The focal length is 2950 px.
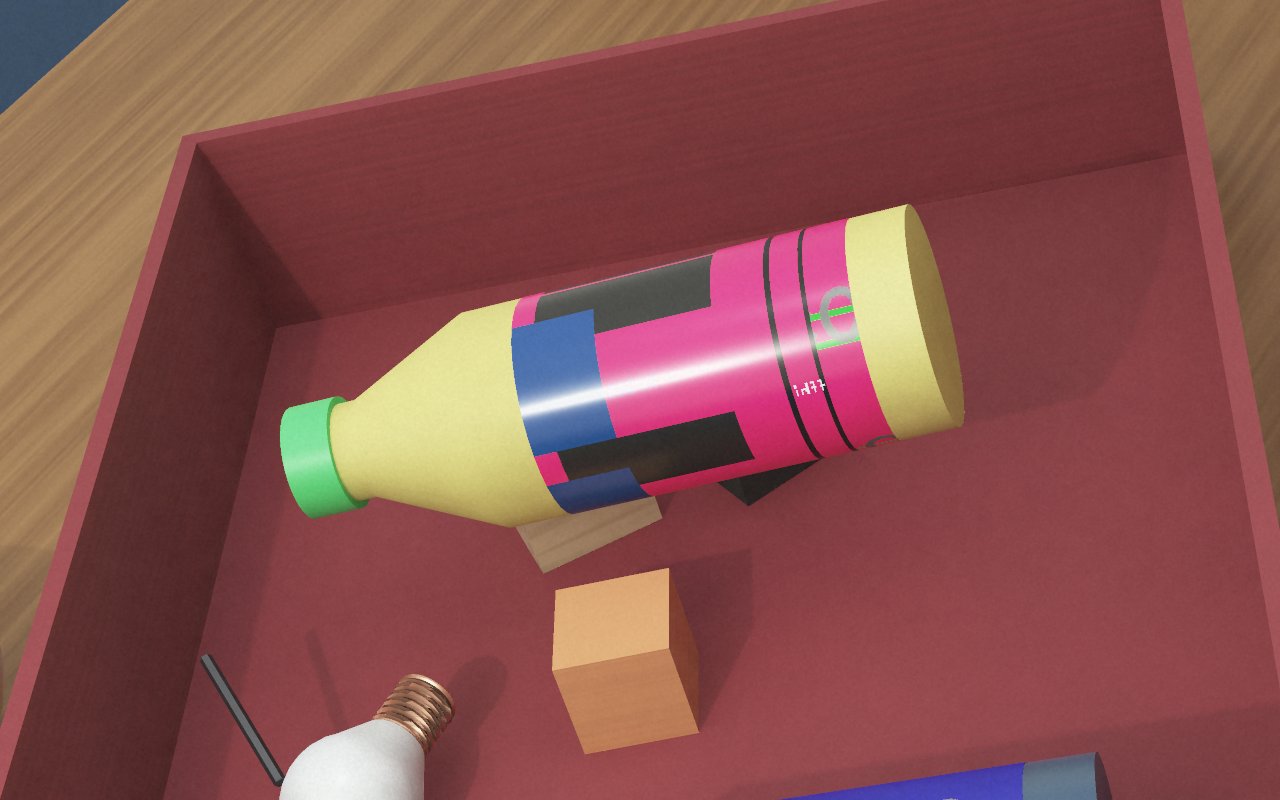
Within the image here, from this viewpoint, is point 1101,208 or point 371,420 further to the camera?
point 1101,208

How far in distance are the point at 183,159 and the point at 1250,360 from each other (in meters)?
0.32

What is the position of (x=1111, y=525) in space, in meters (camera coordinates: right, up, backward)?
(0.121, -0.032, -0.758)

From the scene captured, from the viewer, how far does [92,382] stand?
3.092ft

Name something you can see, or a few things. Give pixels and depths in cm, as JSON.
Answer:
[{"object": "cube", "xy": [626, 661], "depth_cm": 72.4}, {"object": "bulb", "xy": [376, 749], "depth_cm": 71.8}]

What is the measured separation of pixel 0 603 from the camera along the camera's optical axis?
86.4 cm

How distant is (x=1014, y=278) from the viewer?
2.790ft

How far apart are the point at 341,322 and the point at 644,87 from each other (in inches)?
5.09

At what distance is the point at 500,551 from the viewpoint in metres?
0.82

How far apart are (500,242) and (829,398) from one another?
21.9cm

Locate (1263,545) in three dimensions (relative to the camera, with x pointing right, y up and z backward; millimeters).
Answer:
(134, -31, -632)

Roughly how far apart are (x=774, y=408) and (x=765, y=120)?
18.0 cm

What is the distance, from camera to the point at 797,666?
2.454 ft

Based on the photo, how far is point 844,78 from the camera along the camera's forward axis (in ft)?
2.84

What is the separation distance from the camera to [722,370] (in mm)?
716

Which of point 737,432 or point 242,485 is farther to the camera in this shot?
point 242,485

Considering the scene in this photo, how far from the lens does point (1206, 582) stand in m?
0.73
